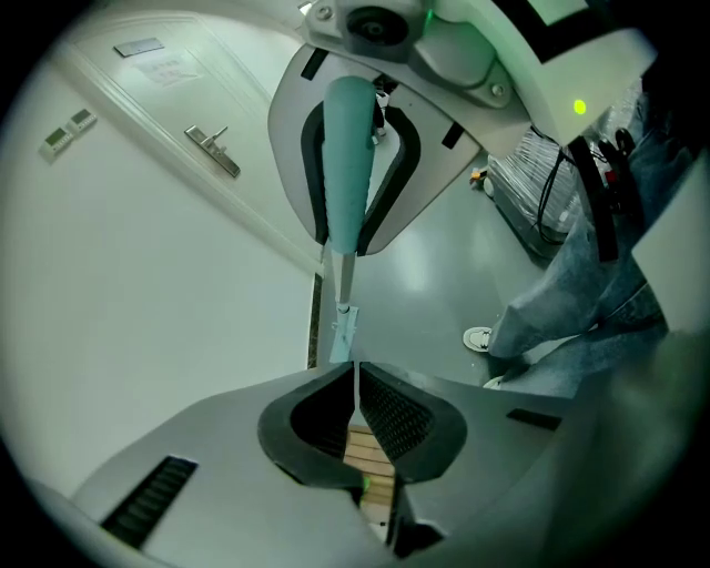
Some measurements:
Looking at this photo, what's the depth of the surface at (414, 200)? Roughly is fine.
I'd estimate 9 cm.
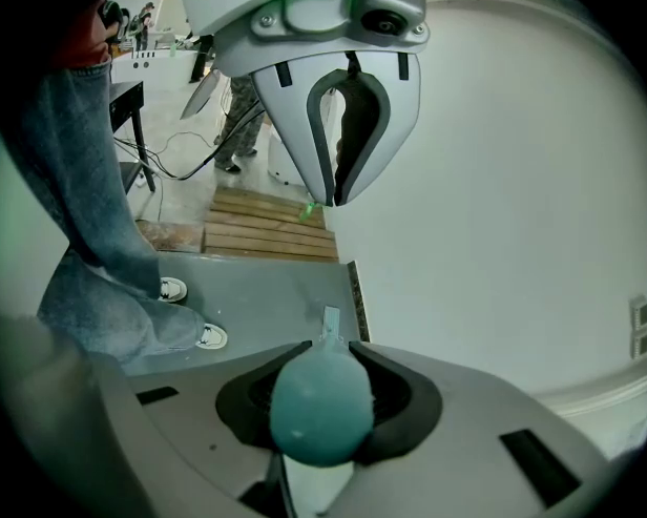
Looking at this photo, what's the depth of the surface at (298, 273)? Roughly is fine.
I'd estimate 117 cm.
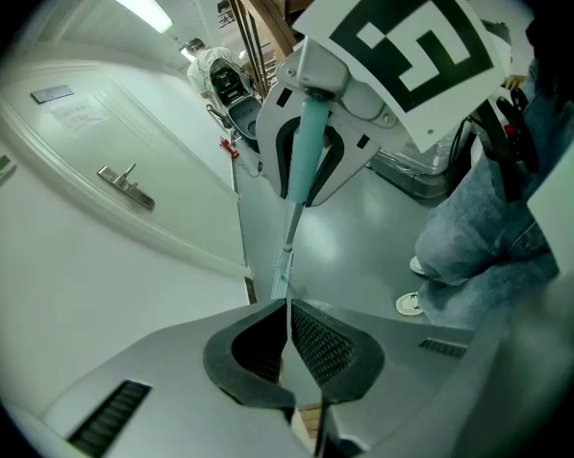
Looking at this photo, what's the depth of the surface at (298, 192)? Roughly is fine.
I'd estimate 14 cm.
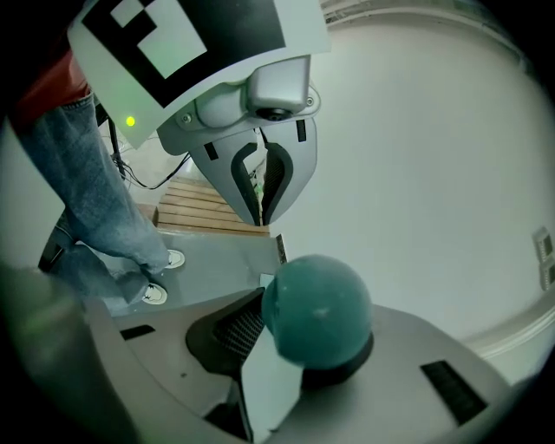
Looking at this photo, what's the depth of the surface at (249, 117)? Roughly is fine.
I'd estimate 7 cm.
